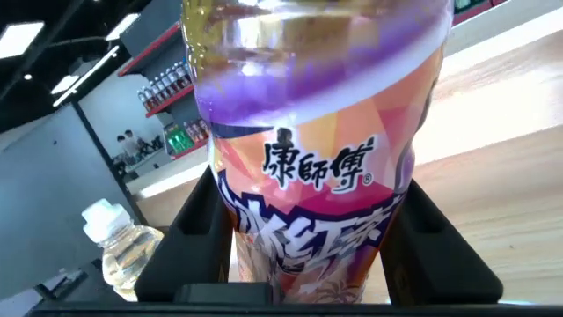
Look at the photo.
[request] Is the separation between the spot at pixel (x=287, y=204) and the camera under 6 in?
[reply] Yes
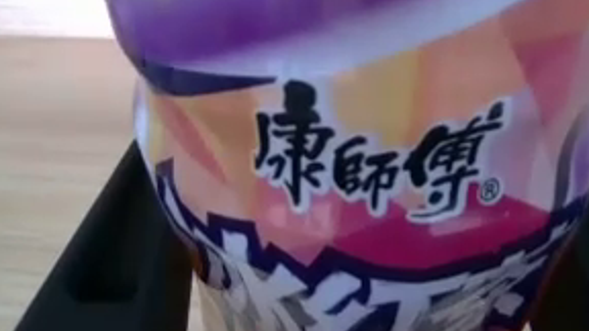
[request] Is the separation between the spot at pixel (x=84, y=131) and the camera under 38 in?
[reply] Yes
